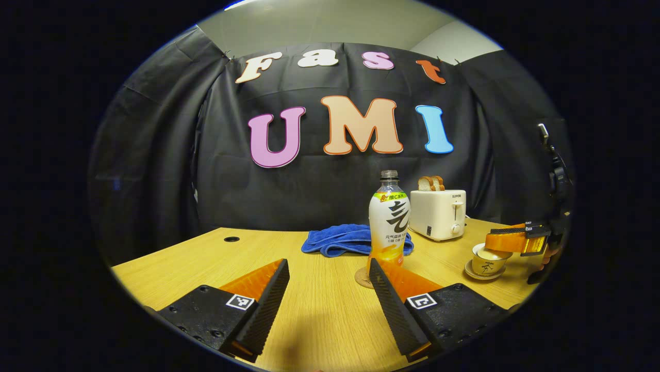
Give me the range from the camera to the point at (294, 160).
26.3 in.

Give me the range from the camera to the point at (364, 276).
10.2 in.

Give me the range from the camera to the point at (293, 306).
6.7 in.

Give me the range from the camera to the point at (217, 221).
25.7 in.

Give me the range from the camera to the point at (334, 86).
26.0 in.

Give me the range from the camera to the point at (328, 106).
25.9 in.

